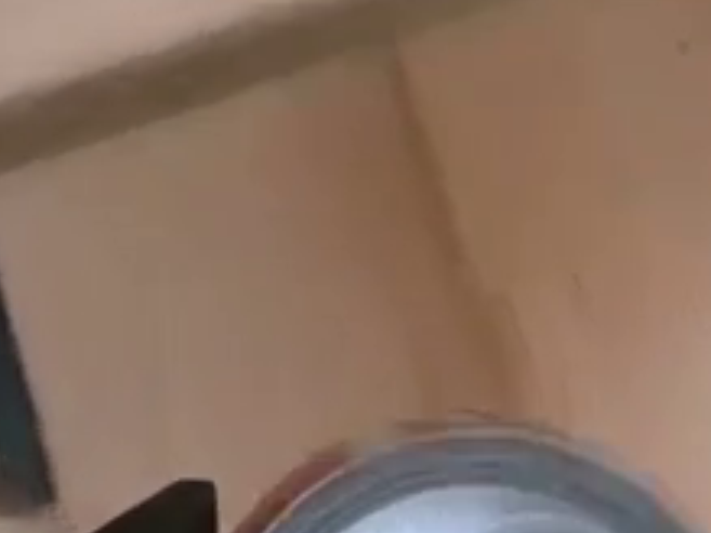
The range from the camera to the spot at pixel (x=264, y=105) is 25 cm.
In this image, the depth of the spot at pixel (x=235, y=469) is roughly 22 cm.
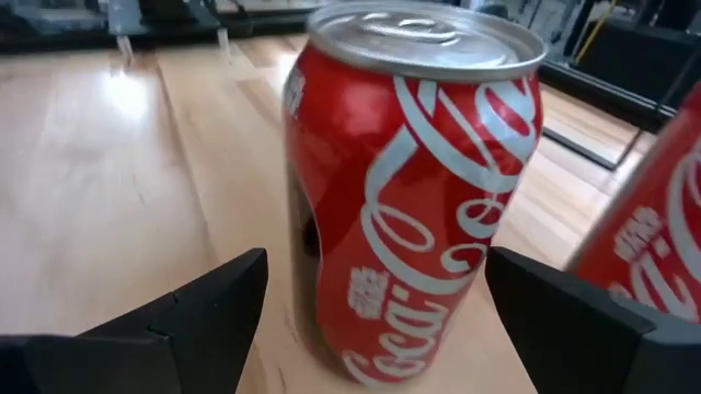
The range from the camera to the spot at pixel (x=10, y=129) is 25 cm.
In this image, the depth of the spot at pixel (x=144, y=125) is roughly 27 cm.
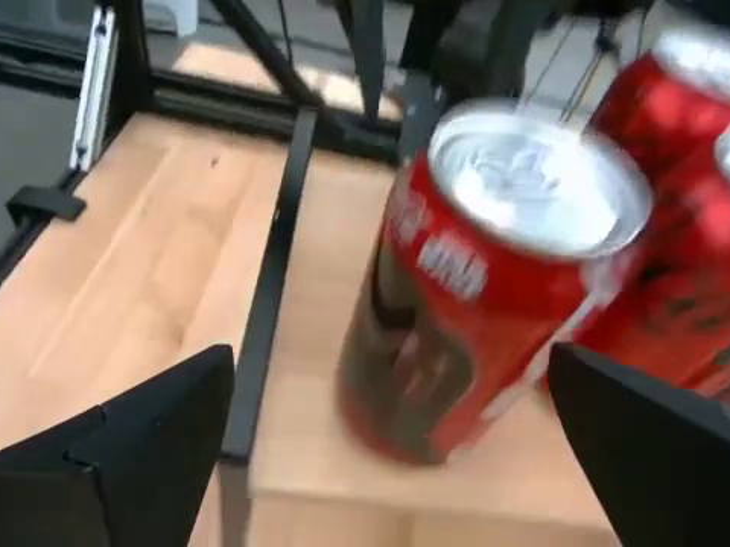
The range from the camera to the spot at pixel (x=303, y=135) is 26 cm.
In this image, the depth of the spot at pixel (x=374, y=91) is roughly 20 cm.
